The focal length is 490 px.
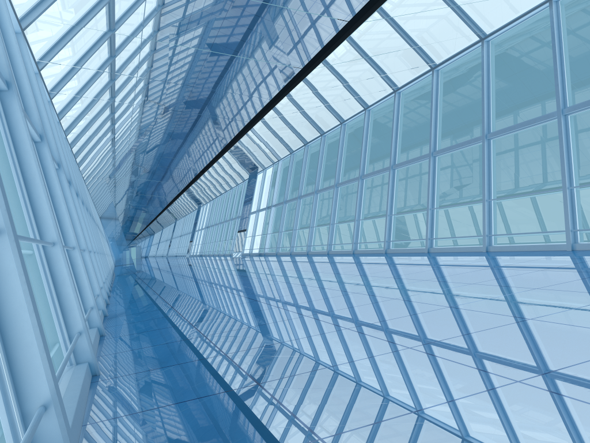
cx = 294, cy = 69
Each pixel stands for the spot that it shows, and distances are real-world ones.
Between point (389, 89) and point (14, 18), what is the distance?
31.9 feet

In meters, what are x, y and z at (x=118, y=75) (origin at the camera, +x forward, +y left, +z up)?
(9.73, 3.52, -0.13)

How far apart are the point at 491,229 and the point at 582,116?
1914 inches

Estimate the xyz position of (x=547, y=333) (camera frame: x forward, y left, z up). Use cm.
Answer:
(307, -159, -166)

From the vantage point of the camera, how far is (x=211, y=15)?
7.09 metres

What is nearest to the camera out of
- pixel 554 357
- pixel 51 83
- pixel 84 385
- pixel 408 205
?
pixel 554 357

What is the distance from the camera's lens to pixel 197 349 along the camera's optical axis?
3.95m

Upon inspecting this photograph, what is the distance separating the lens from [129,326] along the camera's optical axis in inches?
224

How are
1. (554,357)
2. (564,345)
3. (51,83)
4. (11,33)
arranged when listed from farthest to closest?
(51,83) → (11,33) → (564,345) → (554,357)

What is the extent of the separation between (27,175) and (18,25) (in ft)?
15.7

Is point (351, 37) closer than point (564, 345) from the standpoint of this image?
No

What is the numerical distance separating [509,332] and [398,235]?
118 ft

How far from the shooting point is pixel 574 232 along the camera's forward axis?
307 inches

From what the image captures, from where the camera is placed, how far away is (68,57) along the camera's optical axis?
9.00 metres

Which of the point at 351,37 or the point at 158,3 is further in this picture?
the point at 351,37

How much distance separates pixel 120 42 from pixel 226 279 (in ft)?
20.0

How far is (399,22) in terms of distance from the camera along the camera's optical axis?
7.69 m

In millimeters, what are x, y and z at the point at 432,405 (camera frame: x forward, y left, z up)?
(2143, -604, -1474)

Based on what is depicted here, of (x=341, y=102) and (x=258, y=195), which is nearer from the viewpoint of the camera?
(x=341, y=102)

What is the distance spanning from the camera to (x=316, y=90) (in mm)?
10870

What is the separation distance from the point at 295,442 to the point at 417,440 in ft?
1.58

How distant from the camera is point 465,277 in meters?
6.18

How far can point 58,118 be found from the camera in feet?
42.8
